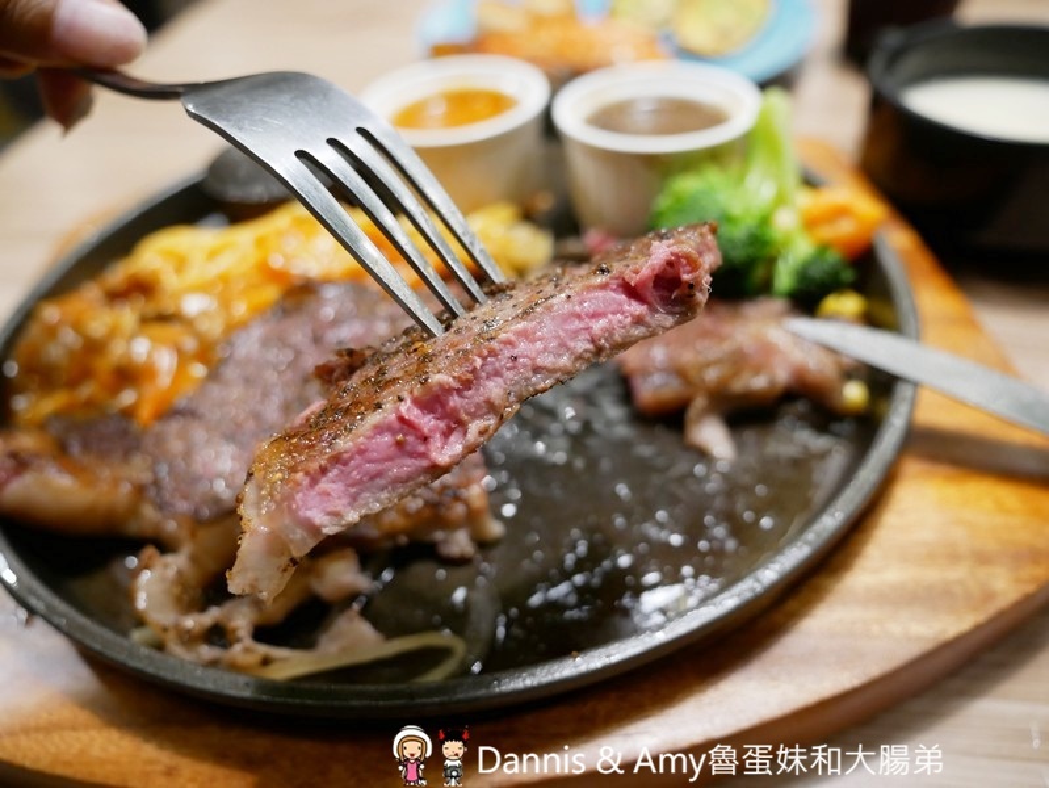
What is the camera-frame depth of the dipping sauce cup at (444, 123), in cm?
28.3
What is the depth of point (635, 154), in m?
0.25
